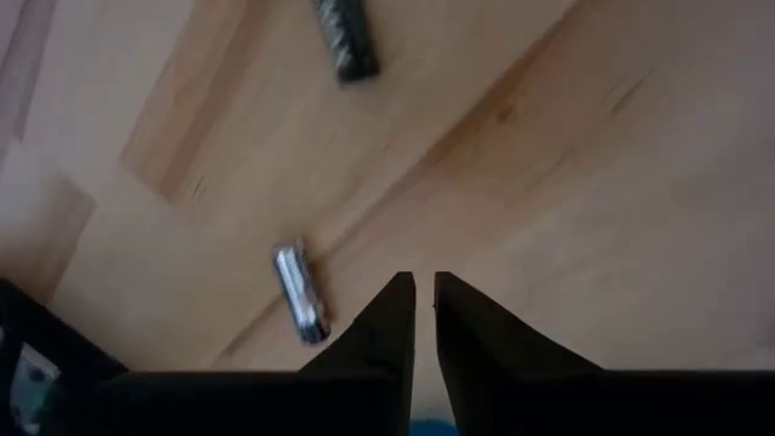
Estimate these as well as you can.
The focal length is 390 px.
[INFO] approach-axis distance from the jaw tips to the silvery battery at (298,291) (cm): 5.4
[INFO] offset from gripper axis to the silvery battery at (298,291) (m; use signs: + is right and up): (-0.050, -0.032)
